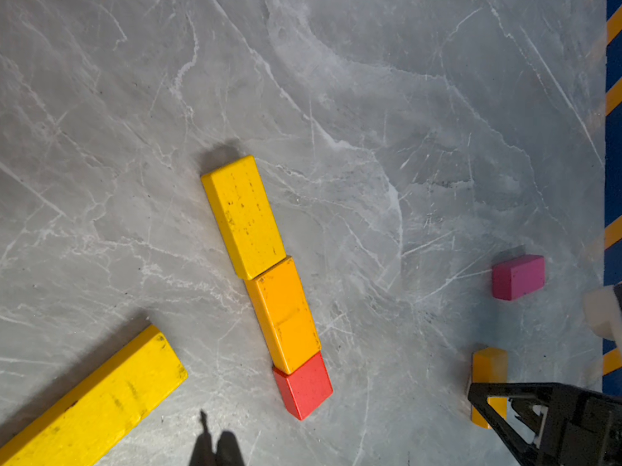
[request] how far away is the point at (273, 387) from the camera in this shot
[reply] That's 0.237 m.
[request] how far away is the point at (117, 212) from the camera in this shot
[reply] That's 0.170 m.
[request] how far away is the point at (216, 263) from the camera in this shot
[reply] That's 0.207 m.
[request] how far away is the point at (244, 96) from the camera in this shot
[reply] That's 0.217 m.
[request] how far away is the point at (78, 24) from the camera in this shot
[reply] That's 0.156 m.
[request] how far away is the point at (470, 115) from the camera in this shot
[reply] That's 0.365 m.
